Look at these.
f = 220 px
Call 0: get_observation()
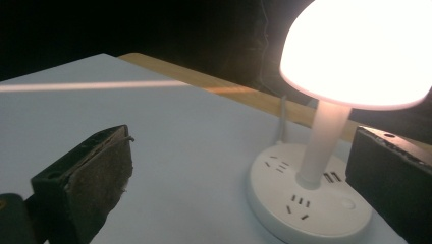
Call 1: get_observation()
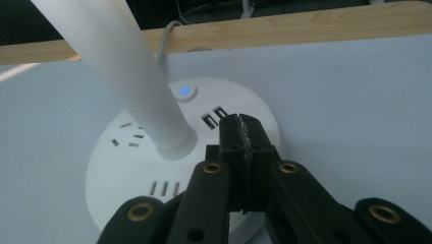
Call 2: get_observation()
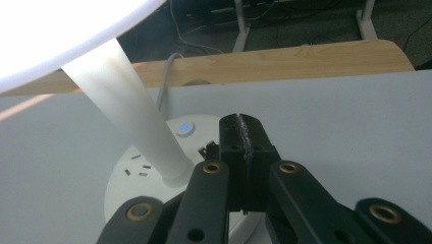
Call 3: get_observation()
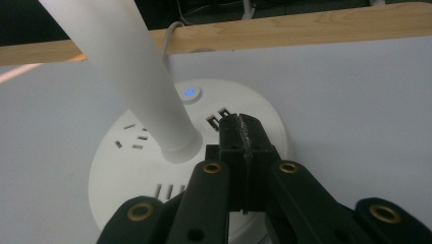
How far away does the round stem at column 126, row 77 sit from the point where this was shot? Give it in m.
0.076 m
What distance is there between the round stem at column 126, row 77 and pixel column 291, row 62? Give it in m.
0.160 m
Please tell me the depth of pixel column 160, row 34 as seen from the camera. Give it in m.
0.332 m
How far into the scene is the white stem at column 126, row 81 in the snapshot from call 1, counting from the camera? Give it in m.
0.081 m
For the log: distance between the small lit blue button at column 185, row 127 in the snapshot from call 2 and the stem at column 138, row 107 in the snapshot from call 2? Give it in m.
0.085 m
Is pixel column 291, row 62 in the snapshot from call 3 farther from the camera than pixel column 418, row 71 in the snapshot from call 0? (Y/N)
Y
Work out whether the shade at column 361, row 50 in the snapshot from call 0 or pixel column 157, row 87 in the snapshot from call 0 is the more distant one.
pixel column 157, row 87 in the snapshot from call 0
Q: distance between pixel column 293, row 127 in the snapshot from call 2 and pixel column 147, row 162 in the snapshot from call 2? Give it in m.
0.129 m
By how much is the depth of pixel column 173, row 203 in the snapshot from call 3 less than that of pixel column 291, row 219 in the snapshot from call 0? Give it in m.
0.122 m
